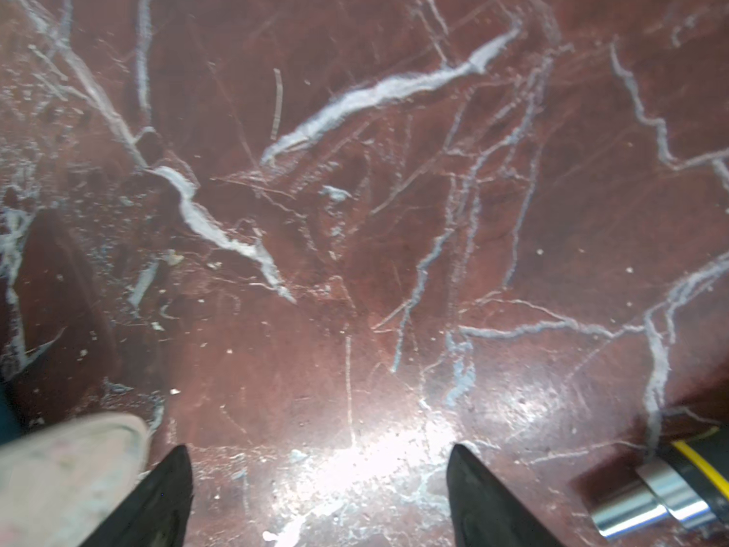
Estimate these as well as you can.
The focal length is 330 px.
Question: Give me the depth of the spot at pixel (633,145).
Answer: 15.5 cm

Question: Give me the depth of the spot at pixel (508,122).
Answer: 15.9 cm

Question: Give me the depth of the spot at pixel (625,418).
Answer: 16.5 cm

